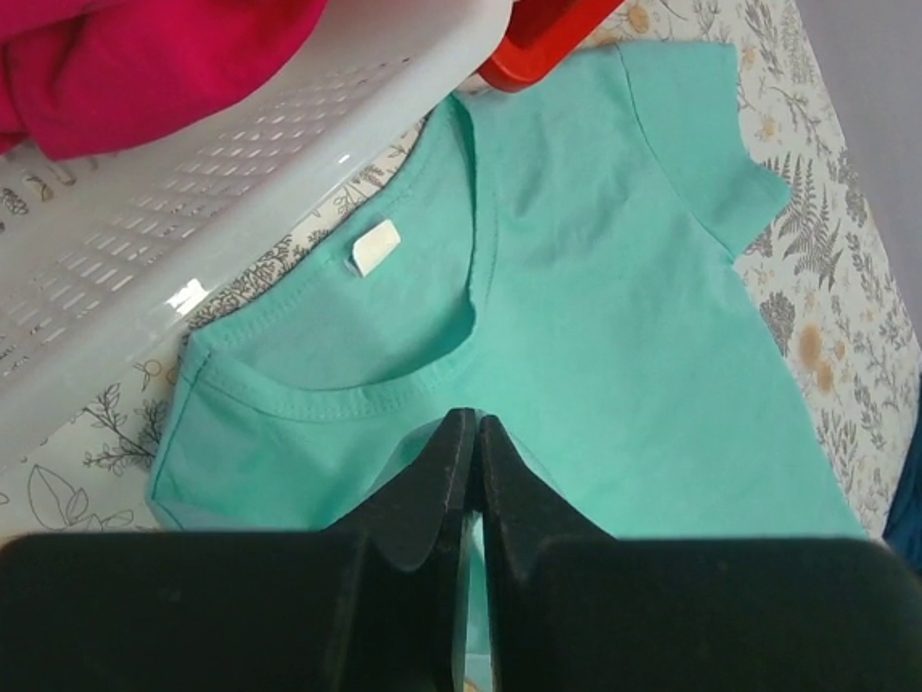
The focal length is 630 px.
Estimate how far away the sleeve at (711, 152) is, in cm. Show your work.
Actual size ≈ 16.0 cm
Edges: (670, 43), (747, 245)
Size in pixels = √((747 − 670)² + (245 − 43)²) = 216 px
Distance = focal length × actual size / size in pixels = 630 × 16.0 / 216 = 46.7 cm
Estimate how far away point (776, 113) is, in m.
0.51
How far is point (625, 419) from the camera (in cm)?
41.2
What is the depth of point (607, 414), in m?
0.40
